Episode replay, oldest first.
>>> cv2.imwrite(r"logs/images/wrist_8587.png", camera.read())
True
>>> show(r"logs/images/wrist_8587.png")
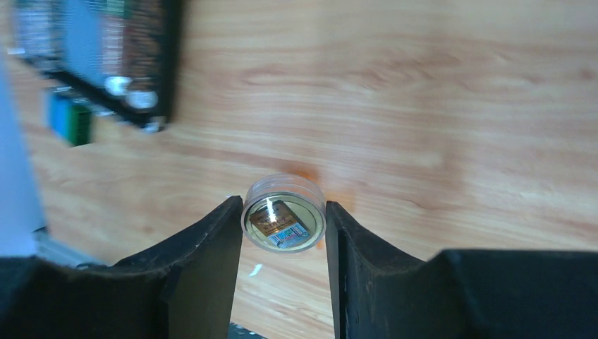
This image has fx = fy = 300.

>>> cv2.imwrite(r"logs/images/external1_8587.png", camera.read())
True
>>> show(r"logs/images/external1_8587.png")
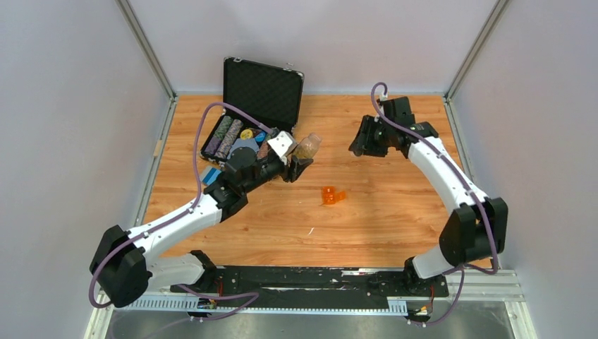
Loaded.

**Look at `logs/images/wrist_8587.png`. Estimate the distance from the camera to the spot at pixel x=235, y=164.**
37.0 cm

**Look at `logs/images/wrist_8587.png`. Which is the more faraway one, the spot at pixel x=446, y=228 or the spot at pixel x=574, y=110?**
the spot at pixel x=446, y=228

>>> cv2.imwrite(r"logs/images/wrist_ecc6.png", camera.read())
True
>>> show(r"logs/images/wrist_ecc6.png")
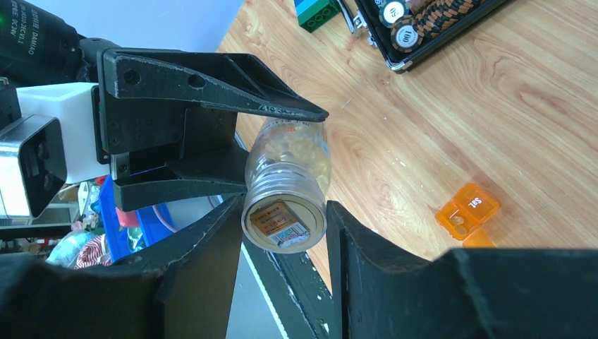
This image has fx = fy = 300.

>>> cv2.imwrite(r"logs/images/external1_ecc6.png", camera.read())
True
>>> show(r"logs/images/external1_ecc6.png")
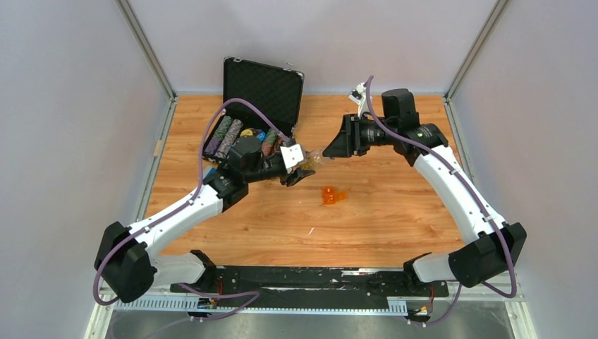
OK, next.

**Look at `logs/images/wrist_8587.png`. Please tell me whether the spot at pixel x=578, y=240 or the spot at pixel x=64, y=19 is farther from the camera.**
the spot at pixel x=64, y=19

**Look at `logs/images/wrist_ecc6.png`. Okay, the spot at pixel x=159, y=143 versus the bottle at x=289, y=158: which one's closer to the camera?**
the bottle at x=289, y=158

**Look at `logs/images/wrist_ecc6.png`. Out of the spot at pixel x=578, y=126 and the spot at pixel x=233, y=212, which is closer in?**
the spot at pixel x=233, y=212

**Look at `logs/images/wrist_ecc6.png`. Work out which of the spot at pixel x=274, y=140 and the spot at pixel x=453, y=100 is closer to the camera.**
the spot at pixel x=274, y=140

